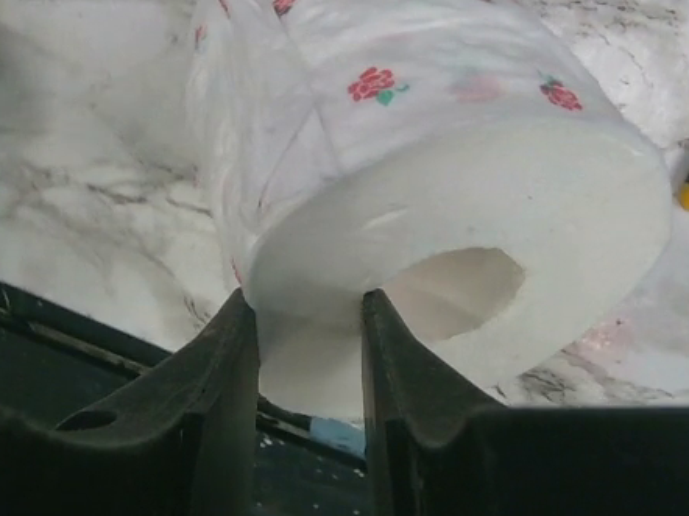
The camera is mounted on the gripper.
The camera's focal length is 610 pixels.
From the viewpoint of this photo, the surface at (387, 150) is 4.1 inches away.
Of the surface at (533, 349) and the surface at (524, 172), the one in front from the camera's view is the surface at (524, 172).
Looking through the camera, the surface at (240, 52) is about 5.7 inches away.
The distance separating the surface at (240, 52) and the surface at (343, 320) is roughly 2.7 inches.
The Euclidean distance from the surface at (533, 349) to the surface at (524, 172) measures 2.8 inches.
